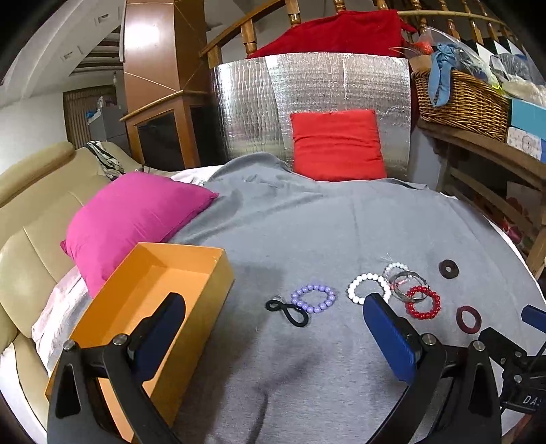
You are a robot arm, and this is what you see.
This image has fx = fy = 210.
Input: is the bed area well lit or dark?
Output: well lit, fairly even light
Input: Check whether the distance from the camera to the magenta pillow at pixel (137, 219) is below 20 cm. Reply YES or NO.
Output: NO
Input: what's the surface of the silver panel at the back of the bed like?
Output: shiny and crinkled, like foil
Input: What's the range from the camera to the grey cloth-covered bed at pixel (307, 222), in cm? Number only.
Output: 47.6
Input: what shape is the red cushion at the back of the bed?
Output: It's roughly rectangular.
